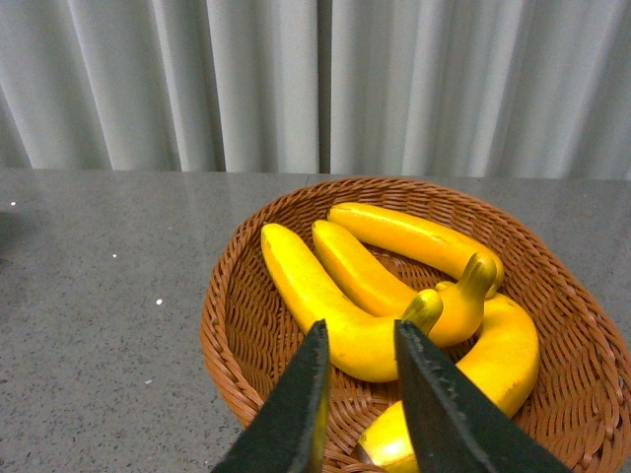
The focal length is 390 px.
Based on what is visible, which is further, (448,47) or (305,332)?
(448,47)

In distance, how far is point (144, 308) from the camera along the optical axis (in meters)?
0.346

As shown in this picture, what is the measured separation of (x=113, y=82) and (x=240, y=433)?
1.730ft

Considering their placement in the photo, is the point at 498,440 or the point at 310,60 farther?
the point at 310,60

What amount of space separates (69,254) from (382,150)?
0.449 meters

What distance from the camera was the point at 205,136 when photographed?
2.012 feet

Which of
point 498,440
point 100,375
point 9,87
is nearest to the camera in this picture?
point 498,440

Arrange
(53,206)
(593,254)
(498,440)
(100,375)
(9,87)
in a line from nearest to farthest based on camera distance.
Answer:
(498,440)
(100,375)
(593,254)
(53,206)
(9,87)

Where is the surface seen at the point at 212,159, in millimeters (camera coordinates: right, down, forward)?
(-168, -134, 638)

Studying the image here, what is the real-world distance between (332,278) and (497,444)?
274mm

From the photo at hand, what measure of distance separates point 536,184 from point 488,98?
0.152 meters

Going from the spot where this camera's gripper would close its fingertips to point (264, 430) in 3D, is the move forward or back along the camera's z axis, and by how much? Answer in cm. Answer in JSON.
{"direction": "back", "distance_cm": 3.8}

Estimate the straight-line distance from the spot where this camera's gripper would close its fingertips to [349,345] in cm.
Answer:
15.9

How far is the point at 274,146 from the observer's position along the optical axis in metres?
0.626

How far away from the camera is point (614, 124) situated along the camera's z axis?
57.5 centimetres

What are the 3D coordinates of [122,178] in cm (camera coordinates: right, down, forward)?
(-30.0, -9.7, 60.6)

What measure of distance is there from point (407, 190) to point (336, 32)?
24.9 cm

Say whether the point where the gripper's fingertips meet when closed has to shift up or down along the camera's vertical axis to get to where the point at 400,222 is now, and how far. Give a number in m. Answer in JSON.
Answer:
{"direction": "up", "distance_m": 0.041}

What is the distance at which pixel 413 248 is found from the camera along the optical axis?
1.205 feet

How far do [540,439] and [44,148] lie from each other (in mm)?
737

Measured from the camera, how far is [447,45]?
52.7 cm

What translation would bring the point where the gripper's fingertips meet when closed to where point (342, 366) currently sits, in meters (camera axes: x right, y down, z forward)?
(0.010, 0.060, 0.157)

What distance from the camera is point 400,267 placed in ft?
1.242

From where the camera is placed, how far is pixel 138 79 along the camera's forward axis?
0.571 m

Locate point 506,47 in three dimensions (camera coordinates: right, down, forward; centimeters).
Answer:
(25.4, -25.8, 51.9)

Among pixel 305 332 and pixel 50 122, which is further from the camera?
pixel 50 122

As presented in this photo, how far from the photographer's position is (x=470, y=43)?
20.94 inches
